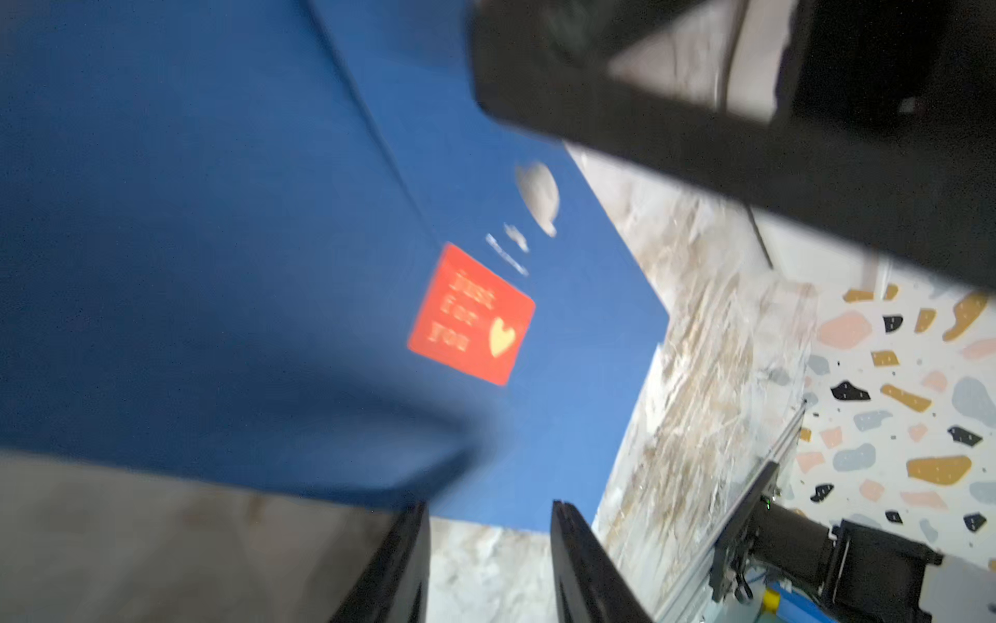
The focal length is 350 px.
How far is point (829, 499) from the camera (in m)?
0.584
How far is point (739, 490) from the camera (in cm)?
36.1
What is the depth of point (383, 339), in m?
0.080
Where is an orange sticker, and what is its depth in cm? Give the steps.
Pixel: (475, 316)
Opposite edges: (455, 368), (492, 272)
Span in pixels = sqrt((492 - 455)**2 + (368 - 272)**2) = 103 px
Actual span ~ 2.7 cm
Depth = focal length * actual span / span in pixels = 350 * 2.7 / 103 = 9.2 cm
